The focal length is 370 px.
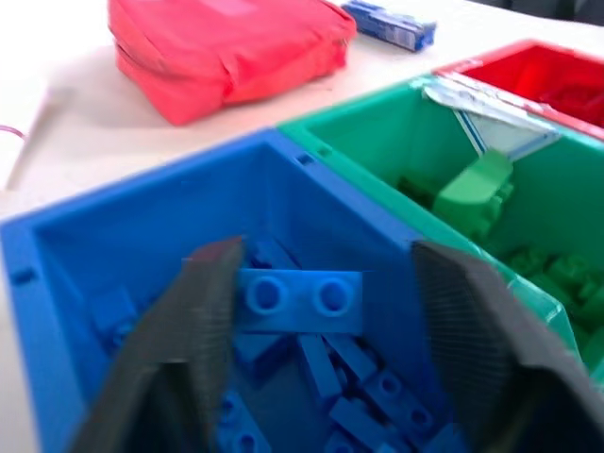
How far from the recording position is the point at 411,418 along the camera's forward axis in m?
0.149

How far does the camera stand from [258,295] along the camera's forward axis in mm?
97

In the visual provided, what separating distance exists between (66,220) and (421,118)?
0.675 ft

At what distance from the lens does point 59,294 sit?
0.420 feet

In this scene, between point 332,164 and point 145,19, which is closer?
point 332,164

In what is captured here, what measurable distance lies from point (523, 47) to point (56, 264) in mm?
336

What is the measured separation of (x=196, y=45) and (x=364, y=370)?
0.299 metres

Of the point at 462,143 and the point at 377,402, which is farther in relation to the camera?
the point at 462,143

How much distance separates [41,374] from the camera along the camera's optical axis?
0.097 meters

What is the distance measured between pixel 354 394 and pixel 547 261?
0.452ft

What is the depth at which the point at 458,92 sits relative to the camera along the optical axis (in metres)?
0.221

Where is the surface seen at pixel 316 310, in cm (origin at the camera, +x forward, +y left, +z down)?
(9.8, -0.4, 2.2)

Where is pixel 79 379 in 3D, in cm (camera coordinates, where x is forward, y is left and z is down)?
(9.8, 5.9, 4.1)

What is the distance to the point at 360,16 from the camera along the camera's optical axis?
0.462m

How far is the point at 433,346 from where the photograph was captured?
0.286 feet

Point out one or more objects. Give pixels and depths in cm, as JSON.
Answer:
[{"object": "small blue block", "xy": [297, 300], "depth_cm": 9.7}]

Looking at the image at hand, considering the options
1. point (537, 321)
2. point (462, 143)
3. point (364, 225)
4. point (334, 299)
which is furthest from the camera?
point (462, 143)

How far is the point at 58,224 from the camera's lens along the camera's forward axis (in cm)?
14.0
